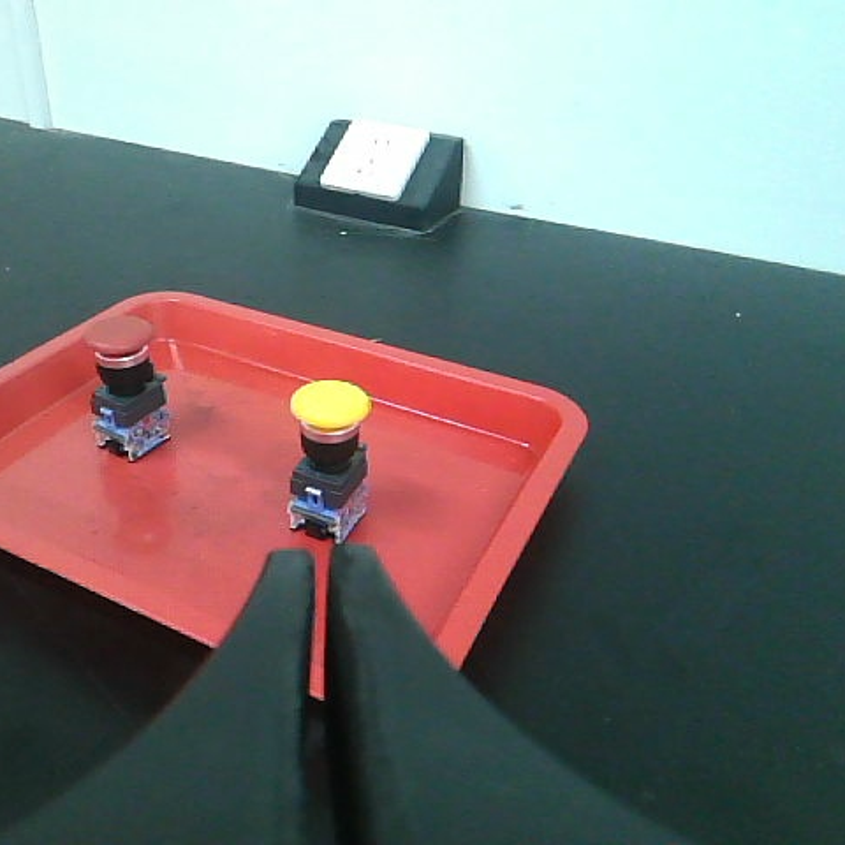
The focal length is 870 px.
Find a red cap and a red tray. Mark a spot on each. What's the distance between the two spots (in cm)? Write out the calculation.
Red cap: pixel (118, 335), depth ~ 47.6 cm
Red tray: pixel (169, 532), depth ~ 45.1 cm
Offset across the image ~ 10.9 cm
Depth offset = 47.6 - 45.1 = 2.5 cm
Straight-line distance = sqrt(offset across the image**2 + depth offset**2) = sqrt(10.9**2 + 2.5**2) = 11.2 cm
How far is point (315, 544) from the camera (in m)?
0.444
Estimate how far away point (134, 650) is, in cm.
38.9
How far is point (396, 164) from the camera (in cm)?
84.4
